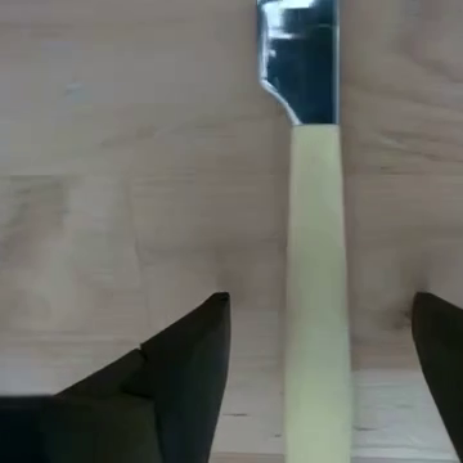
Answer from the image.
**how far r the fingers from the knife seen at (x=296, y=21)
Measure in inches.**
2.7 in away.

